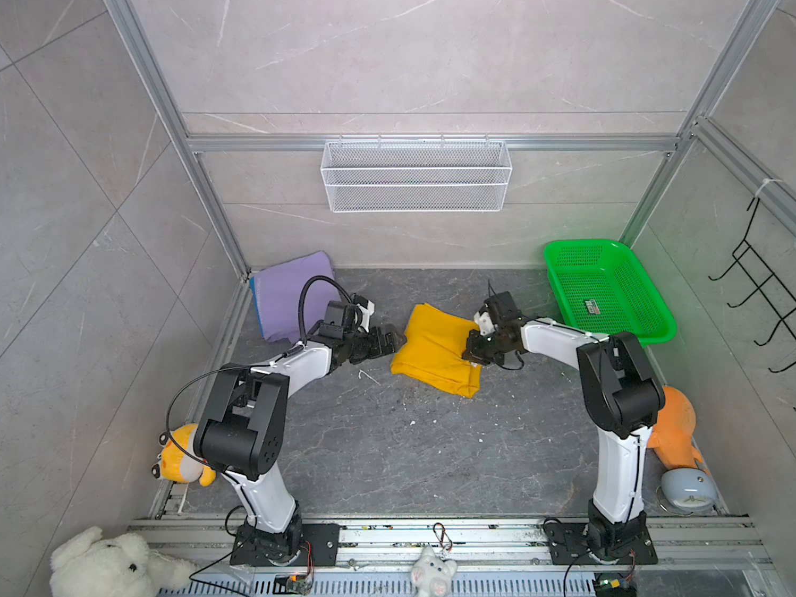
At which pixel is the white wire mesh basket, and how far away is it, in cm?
(354, 180), 90.0 cm
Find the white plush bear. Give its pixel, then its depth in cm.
(89, 564), 55.7 cm
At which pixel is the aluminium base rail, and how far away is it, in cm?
(364, 544), 76.2 cm
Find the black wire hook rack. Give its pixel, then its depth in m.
(794, 324), 0.696 m
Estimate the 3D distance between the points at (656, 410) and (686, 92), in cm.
74.5
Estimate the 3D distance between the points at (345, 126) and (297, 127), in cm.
11.3
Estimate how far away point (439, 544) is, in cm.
75.7
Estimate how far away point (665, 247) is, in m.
1.042
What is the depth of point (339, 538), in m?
0.764
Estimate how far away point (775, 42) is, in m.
0.736
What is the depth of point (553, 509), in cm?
79.7
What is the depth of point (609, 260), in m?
1.169
